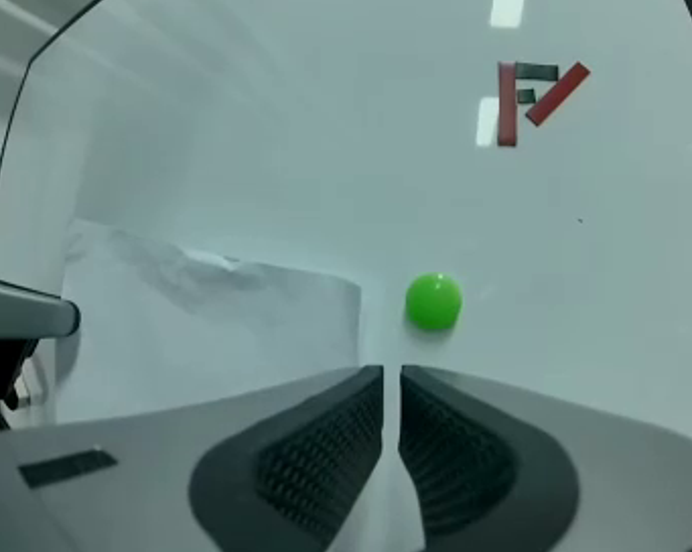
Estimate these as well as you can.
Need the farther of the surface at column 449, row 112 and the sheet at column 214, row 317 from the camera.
The sheet at column 214, row 317
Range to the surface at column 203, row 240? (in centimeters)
Approximately 22.3 cm
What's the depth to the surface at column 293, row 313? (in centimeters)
Approximately 19.5 cm
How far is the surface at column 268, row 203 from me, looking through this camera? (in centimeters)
Approximately 20.1 cm
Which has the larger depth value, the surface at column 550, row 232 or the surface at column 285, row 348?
The surface at column 285, row 348
